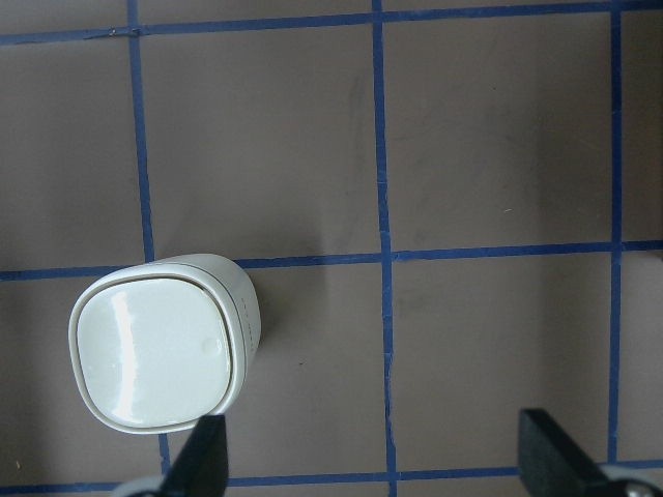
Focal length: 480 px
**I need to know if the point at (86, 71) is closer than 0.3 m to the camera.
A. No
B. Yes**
A

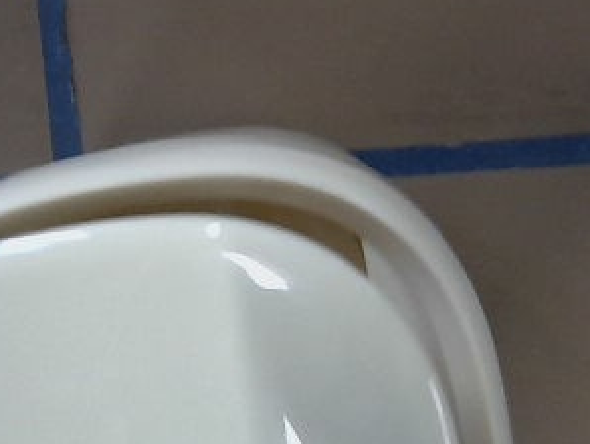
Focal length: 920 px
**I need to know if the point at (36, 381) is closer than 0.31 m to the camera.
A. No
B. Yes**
B

